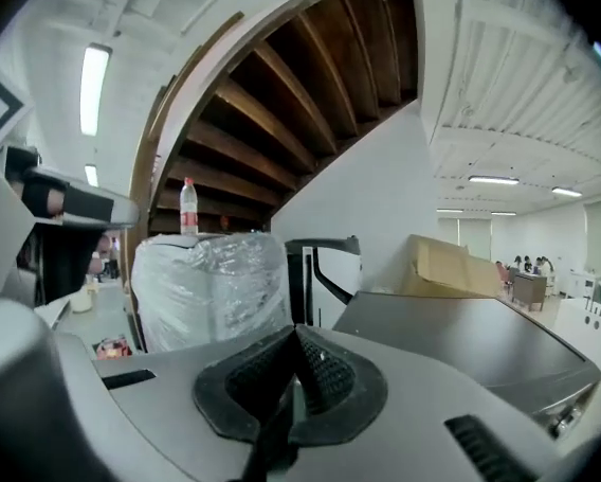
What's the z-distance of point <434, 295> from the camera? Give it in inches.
Maybe 24.2 in.
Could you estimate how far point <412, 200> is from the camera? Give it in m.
1.182 m.
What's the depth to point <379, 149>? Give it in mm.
It's 1251 mm away.
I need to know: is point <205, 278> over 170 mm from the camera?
yes
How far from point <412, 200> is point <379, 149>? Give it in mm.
Approximately 528 mm.
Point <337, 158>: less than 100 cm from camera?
no
